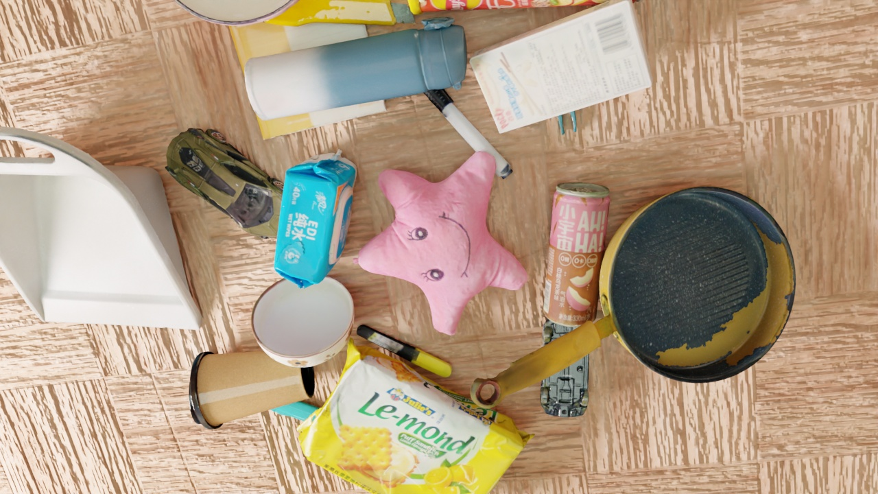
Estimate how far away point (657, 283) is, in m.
0.579
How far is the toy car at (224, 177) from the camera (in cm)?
70.5
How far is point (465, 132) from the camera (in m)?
0.657
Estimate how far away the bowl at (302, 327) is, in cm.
71.7
